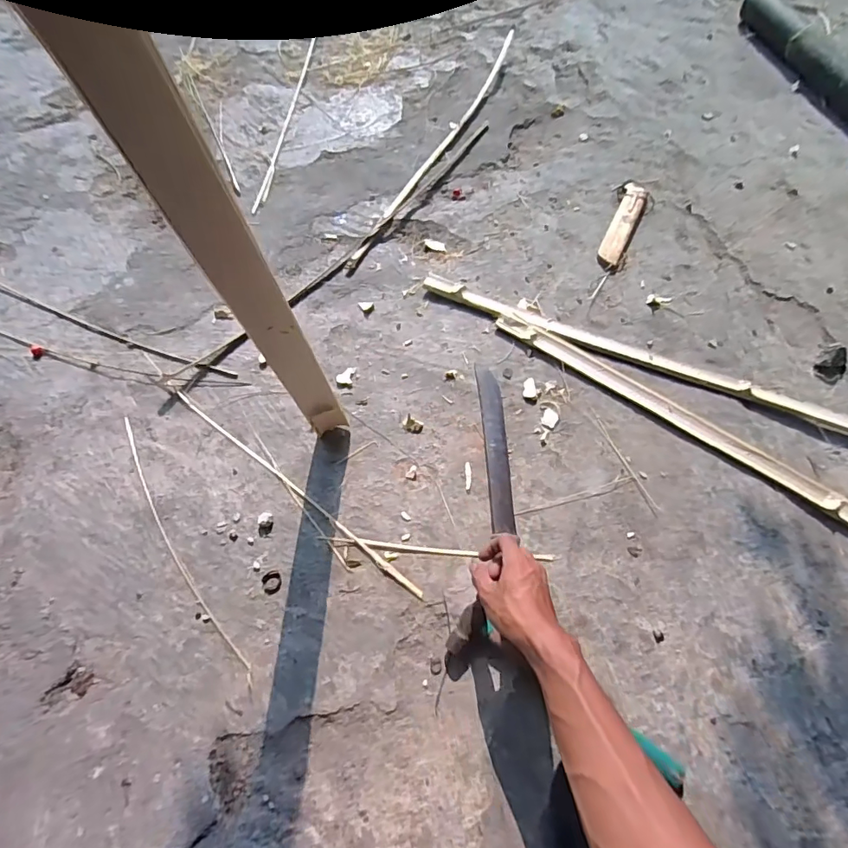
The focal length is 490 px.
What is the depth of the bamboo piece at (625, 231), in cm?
100.3
